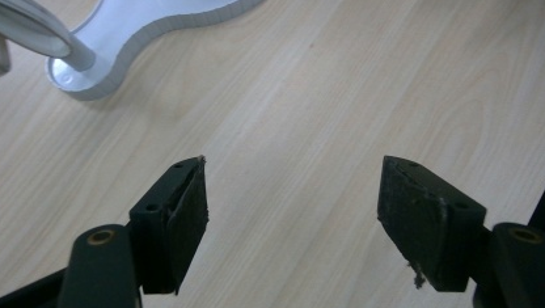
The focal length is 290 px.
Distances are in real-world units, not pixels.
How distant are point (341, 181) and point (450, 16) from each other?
157 millimetres

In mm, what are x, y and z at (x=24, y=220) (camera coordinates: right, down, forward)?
(-182, 49, 206)

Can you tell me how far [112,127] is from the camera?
8.62 inches

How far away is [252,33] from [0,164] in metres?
0.222

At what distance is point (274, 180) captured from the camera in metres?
0.199

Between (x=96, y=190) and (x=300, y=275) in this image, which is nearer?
(x=300, y=275)

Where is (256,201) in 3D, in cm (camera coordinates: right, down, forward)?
(-1.1, 3.3, 19.7)

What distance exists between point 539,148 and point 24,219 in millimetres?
366

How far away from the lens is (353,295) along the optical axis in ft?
0.584

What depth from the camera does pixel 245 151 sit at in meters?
0.206

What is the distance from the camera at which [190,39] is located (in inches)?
9.14

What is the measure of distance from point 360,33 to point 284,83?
7.2cm

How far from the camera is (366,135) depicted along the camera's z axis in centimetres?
20.2

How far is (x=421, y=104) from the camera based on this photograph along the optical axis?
0.205 m

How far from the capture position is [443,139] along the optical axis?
0.197 meters

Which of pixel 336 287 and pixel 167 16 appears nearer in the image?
pixel 336 287

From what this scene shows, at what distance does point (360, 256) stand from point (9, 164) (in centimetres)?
26.9

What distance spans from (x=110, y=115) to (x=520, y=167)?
297 millimetres

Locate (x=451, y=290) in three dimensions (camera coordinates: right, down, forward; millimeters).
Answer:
(45, 35, 72)

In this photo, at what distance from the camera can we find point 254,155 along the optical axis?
20.5cm

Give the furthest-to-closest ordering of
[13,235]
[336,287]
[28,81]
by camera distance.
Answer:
1. [28,81]
2. [13,235]
3. [336,287]

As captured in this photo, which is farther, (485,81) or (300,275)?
(485,81)

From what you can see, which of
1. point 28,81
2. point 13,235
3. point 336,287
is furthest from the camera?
point 28,81
